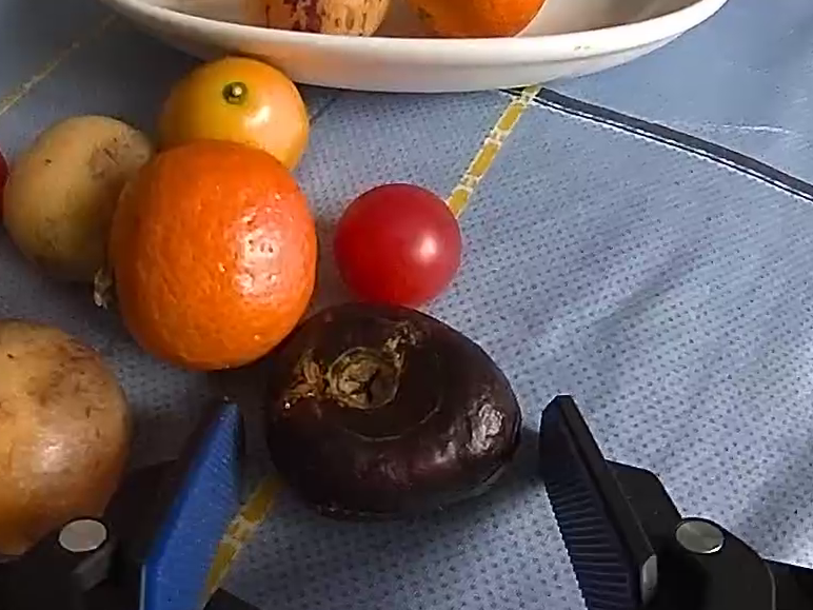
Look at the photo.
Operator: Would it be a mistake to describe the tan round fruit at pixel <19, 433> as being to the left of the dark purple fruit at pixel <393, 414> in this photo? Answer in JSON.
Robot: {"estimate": "no"}
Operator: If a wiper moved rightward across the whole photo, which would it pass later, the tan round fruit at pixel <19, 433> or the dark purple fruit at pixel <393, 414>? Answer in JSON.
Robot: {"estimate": "the dark purple fruit"}
